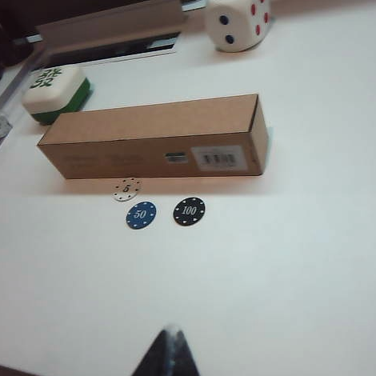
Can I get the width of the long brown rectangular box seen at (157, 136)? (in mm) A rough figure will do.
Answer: 91 mm
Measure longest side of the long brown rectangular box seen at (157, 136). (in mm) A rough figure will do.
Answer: 296 mm
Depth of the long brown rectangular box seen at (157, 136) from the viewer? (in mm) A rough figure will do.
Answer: 413 mm
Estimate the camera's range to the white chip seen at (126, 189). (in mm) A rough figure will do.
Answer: 470 mm
